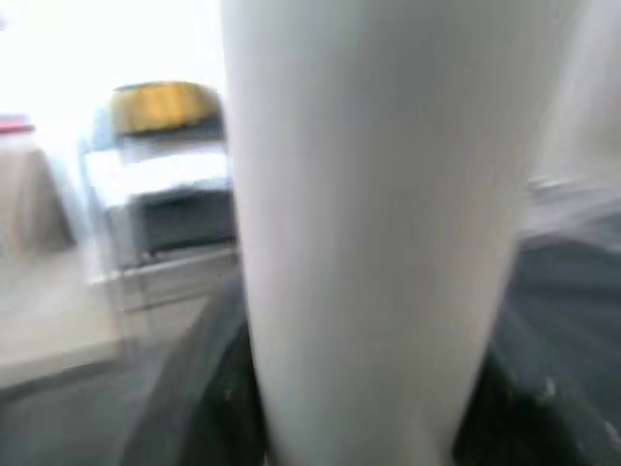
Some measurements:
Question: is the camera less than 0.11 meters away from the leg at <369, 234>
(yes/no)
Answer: Yes

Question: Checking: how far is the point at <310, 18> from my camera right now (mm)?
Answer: It's about 42 millimeters away.

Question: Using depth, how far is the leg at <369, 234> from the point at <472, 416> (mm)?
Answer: Straight line: 35 millimeters.

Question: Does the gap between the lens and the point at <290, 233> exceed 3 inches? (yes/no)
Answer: No

